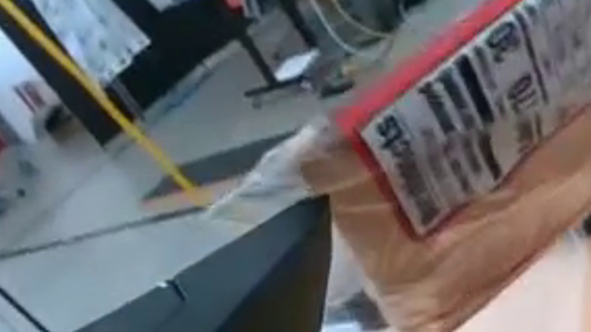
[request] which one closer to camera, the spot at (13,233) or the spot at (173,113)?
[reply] The spot at (13,233), by the look of it.
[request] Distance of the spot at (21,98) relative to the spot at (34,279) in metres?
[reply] Just about 1.65 m.
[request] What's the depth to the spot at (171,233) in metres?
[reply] The camera is 3.65 m from the spot at (171,233).
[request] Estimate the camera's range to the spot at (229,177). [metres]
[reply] The depth is 3.93 m.
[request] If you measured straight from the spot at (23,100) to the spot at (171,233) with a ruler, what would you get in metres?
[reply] Somewhere around 2.13 m.
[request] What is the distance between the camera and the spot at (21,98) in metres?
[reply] 5.16 m.
